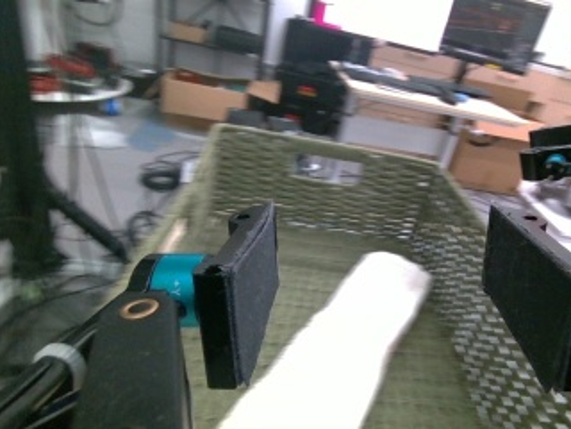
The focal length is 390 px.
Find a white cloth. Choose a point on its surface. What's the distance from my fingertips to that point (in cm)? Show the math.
Where the fingertips would meet: pixel (377, 240), depth: about 11.4 cm
White cloth: pixel (316, 388), depth: about 27.0 cm
Ahead = object depth - fingertip depth = 27.0 - 11.4 = 15.6 cm
Right of the fingertips: about -2.9 cm
Down from the fingertips: about 11.4 cm
Straight-line distance = sqrt(ahead^2 + right^2 + down^2) = sqrt(15.6^2 + (-2.9)^2 + 11.4^2) = 19.5 cm
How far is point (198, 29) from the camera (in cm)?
271.3
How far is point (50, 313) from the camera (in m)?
1.094
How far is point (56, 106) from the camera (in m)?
2.207
